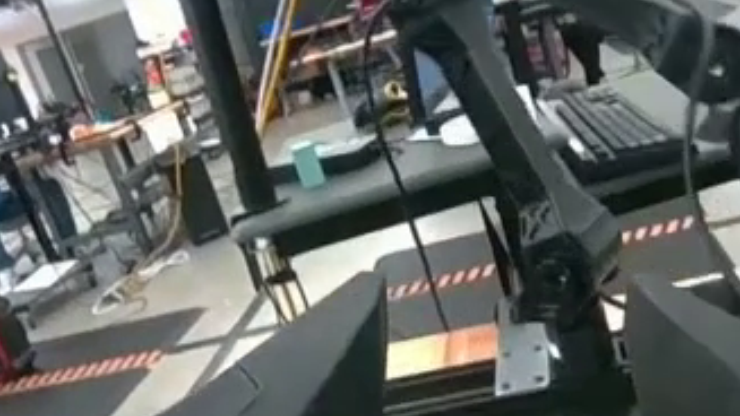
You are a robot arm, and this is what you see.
Where along the depth axis is the spot at (406,213), counting from the camera (cm)? No need to be exact. Return JSON.
=> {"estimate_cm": 93}
Would the spot at (57,59) be more than 300 cm from the camera in this shot? Return JSON.
=> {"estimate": true}
For this image, determine the depth of the spot at (7,177). Measure in cm. No need to be exact. Return JSON.
=> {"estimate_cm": 385}
Identify the one closer to the camera: the spot at (107,319) or the spot at (209,26). Return JSON.
=> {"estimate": "spot at (209,26)"}
I'm trying to figure out if the spot at (100,238) or the spot at (589,100) is closer to the camera. Which? Return JSON.
=> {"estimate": "spot at (589,100)"}
Could you tell me how far apart the spot at (100,238) and the spot at (589,100) really are (cm)? No need to be exact. Return JSON.
=> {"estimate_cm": 371}
